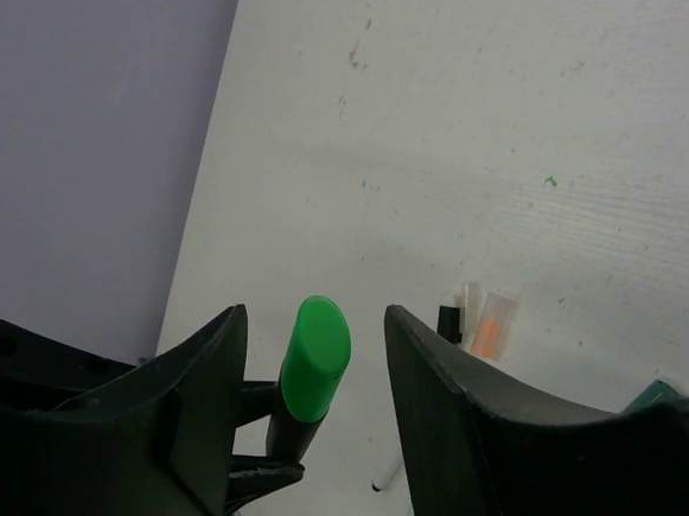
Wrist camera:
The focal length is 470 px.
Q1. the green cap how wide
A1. 0.017 m.

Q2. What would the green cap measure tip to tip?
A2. 0.039 m.

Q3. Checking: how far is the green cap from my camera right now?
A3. 0.127 m.

